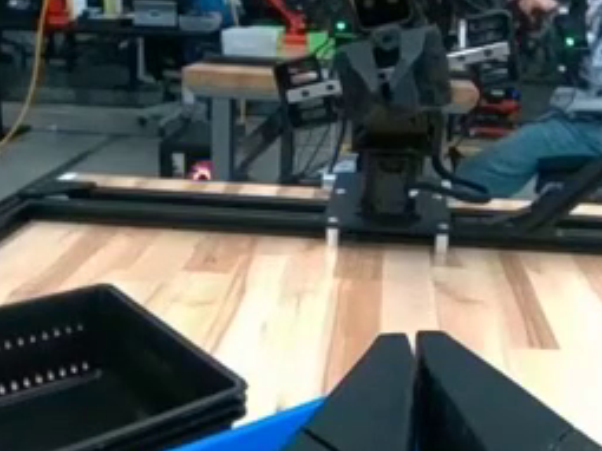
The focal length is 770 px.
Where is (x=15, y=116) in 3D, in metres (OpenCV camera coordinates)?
(-1.748, -0.666, 4.791)

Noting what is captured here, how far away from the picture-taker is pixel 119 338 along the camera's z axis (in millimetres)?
461

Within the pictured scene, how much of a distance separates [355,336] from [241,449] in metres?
0.236

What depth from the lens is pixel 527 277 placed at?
0.686 metres

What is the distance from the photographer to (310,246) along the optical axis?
73.7 cm

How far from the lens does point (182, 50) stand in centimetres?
456.1

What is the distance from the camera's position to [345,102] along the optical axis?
590 millimetres

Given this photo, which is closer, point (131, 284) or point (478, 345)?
point (478, 345)

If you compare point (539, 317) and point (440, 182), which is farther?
point (440, 182)

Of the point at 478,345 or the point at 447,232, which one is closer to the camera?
the point at 478,345

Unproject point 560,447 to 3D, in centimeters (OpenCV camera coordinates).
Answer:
(2.4, 2.1, 6.9)

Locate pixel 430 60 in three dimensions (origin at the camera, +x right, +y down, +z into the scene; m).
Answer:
(0.101, -0.127, 0.587)

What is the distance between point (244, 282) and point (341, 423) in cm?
57.2

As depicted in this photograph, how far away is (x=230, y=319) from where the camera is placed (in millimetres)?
570

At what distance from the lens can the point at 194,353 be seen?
0.388 metres

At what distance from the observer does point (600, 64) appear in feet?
7.452

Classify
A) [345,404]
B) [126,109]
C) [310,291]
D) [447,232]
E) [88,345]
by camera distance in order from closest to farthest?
[345,404]
[88,345]
[310,291]
[447,232]
[126,109]

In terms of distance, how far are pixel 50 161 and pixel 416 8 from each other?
384.9cm

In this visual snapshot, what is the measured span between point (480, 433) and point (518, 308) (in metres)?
0.568

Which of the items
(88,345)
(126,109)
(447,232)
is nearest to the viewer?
(88,345)

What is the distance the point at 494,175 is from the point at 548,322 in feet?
5.809

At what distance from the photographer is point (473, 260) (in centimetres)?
71.9
